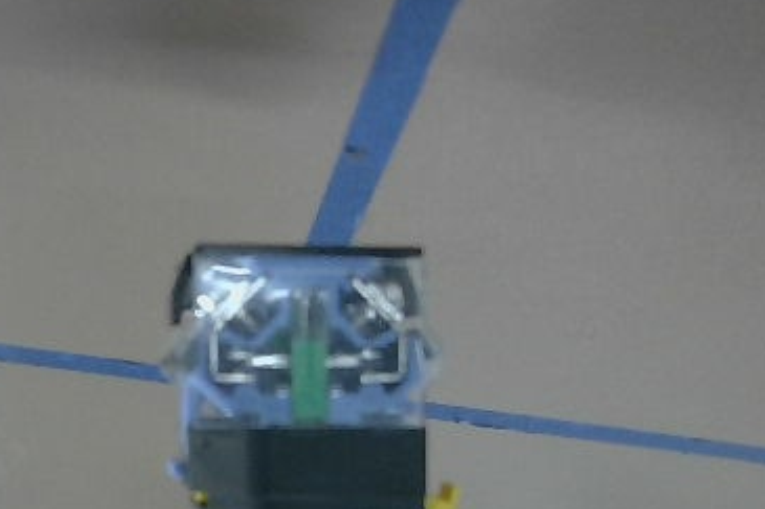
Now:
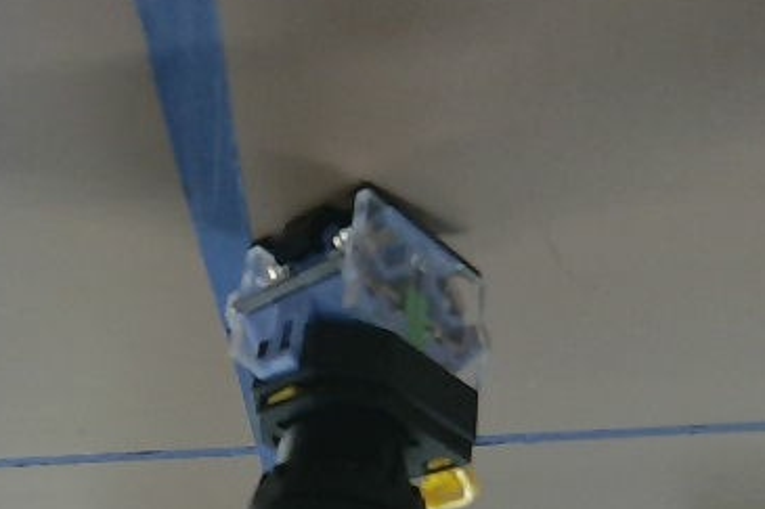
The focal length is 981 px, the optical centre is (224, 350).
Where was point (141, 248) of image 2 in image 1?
out of view
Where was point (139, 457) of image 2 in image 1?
[111, 371]
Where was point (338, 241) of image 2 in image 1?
moved
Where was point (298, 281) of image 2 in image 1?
moved
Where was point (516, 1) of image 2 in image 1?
out of view
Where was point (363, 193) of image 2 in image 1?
moved
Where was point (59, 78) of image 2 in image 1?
out of view
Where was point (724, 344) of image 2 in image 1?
out of view
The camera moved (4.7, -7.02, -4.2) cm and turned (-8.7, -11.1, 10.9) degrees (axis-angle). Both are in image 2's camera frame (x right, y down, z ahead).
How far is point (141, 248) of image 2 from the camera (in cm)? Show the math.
Match in image 1: out of view, so can't triangulate
Depth ≈ 18.1 cm
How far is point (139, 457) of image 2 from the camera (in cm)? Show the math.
Match in image 1: (111, 371)
Lens distortion: small
Without the rotation = (111, 371) rotated by (8.7, 11.1, -10.9) degrees = (293, 225)
Parallax in y = 225 - 457 = -232 px
Pixels from centre = 225 - 350 = -125 px
Depth = (focal length · move down - pixels from centre · move ahead) / parallax = (981 · (-7.02) - (-125) · (-4.2)) / (-232) = (-6886.62 - 525) / (-232) = -7411.62 / (-232) = 31.9 cm
